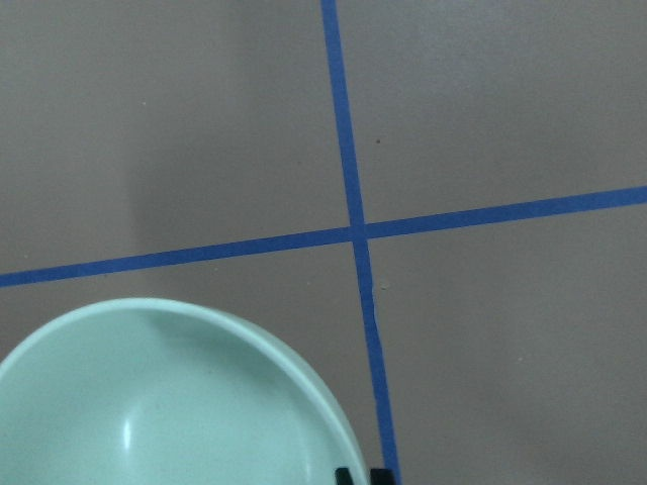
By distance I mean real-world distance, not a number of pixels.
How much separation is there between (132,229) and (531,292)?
0.917ft

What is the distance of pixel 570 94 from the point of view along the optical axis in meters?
0.28

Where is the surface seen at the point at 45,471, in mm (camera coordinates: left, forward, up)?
(110, 183, -91)

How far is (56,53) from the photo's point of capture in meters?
0.35

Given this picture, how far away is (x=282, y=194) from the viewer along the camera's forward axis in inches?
12.55

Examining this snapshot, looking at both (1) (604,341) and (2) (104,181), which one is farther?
(2) (104,181)

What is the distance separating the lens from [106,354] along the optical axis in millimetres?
187

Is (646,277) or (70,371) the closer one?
(70,371)

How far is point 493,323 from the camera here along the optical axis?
0.30m

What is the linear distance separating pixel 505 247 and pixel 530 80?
0.343ft

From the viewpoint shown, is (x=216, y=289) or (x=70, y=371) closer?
(x=70, y=371)

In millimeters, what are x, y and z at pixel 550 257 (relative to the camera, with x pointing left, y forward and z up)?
(-141, 291, -10)

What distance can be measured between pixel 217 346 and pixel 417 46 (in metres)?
0.23

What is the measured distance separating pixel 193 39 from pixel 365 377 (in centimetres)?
26.2

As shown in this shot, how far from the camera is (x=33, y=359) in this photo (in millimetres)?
178

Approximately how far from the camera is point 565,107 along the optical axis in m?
0.29

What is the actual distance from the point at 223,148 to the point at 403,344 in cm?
18.2

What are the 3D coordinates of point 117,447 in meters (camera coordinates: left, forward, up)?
(0.085, 0.192, -0.085)

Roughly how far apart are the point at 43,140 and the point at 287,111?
0.20 metres

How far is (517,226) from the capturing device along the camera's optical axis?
29.3 centimetres

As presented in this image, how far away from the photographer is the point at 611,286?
28.4 cm

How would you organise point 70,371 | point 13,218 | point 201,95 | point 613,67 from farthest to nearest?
point 13,218
point 201,95
point 613,67
point 70,371

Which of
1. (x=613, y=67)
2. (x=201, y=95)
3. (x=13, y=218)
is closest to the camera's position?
(x=613, y=67)
